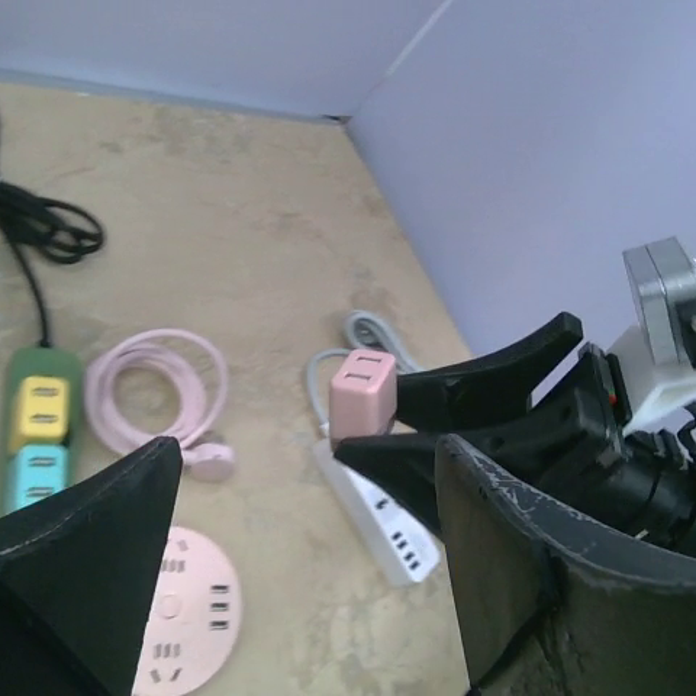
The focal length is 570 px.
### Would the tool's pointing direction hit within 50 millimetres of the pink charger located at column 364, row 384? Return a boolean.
false

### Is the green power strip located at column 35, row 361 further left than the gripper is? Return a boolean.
true

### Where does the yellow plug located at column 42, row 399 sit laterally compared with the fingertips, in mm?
left: 173 millimetres

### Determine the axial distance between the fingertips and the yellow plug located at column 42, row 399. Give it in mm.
131 millimetres

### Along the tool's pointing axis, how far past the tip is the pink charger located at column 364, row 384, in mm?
91 millimetres

